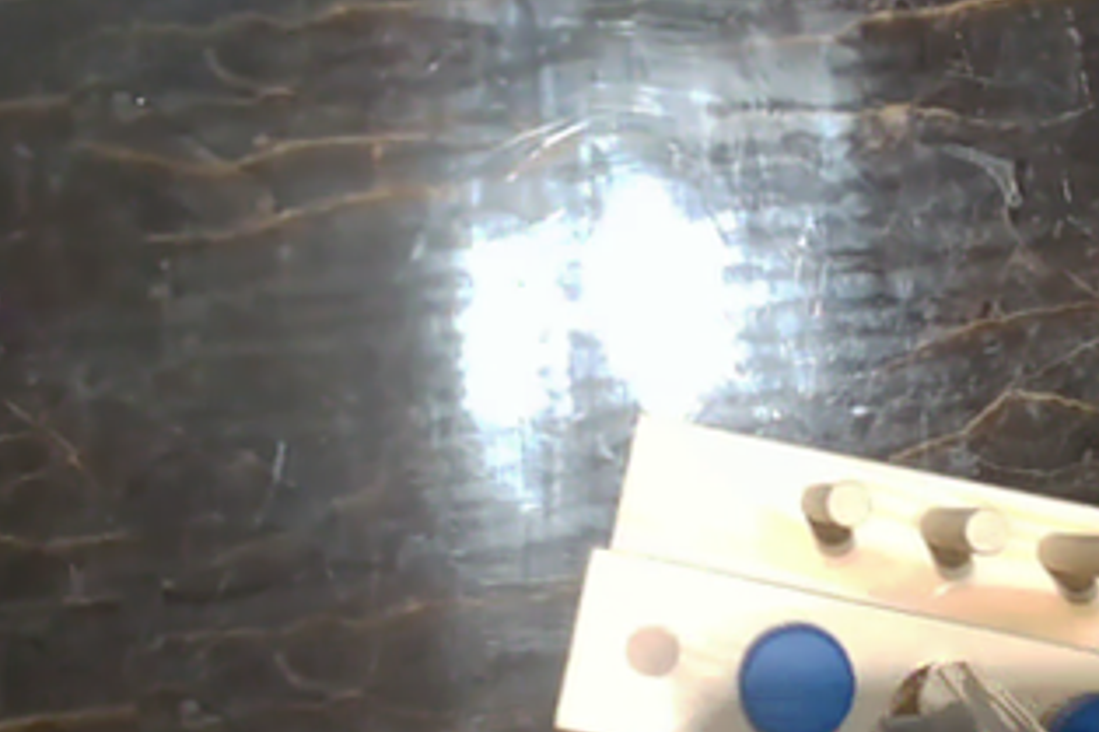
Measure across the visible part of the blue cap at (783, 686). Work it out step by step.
True span ≈ 2.0 cm
Edge pixels: (740, 686), (852, 686)
Apparent span = 852 - 740 = 112 px
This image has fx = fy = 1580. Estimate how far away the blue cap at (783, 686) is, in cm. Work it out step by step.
Distance from the camera = focal length · true span / apparent span = 1580 · 2.0 / 112 = 28.2 cm
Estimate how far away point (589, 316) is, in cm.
38.8
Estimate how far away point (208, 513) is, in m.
0.380
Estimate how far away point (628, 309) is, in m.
0.388
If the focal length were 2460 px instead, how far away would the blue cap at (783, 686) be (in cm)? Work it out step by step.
Distance from the camera = focal length · true span / apparent span = 2460 · 2.0 / 112 = 43.9 cm
